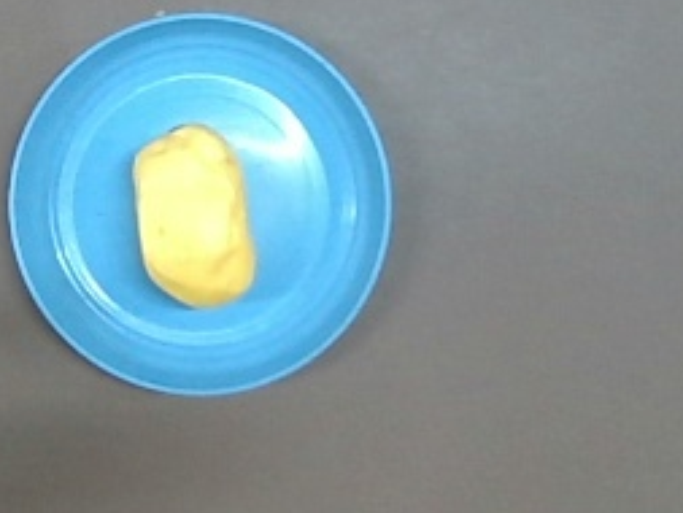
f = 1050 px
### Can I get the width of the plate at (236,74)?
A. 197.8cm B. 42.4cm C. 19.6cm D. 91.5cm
C. 19.6cm

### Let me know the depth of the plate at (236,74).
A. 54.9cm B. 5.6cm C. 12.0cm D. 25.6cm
A. 54.9cm

